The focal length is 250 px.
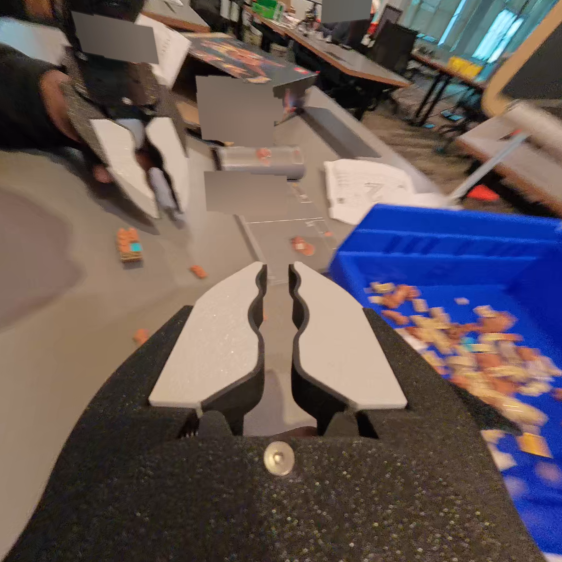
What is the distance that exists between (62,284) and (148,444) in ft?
0.719

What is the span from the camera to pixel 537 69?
1.194 ft

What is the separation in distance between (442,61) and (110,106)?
521.8 cm

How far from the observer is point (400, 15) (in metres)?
2.816

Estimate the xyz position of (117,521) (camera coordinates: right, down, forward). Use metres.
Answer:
(-0.027, 0.040, 0.041)

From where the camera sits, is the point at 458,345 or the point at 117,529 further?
the point at 458,345

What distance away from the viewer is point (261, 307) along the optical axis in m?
0.103

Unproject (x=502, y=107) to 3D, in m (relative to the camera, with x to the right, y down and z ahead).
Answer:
(0.338, -0.265, 0.395)

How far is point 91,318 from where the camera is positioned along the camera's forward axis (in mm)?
197

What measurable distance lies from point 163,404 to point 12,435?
162 millimetres

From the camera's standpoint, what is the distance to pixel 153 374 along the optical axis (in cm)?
6.9

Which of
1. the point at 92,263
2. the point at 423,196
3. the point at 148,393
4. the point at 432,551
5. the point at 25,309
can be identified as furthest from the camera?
the point at 423,196

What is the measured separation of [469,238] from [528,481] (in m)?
0.210

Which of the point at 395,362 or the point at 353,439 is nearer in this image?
the point at 353,439

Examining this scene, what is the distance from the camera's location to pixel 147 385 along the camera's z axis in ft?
0.216

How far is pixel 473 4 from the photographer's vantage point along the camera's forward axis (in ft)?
16.099

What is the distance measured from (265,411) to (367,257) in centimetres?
16.8

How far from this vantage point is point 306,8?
128.05 inches

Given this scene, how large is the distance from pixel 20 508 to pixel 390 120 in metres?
5.059

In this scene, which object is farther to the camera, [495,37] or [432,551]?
[495,37]

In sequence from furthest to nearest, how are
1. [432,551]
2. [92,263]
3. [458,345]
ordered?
[458,345]
[92,263]
[432,551]

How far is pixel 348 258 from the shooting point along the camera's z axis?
239mm

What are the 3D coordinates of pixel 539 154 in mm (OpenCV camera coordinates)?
(1648, -803, 1645)
